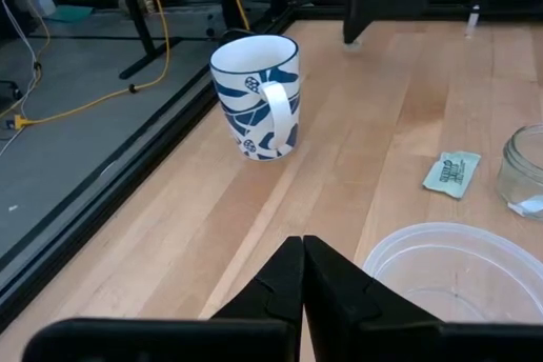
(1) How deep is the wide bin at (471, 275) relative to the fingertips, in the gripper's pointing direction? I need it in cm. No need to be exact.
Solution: Approximately 10 cm
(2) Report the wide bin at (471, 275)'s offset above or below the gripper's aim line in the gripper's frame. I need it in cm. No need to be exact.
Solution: 7 cm down
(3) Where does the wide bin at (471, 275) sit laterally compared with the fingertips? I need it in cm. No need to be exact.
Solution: 13 cm to the right
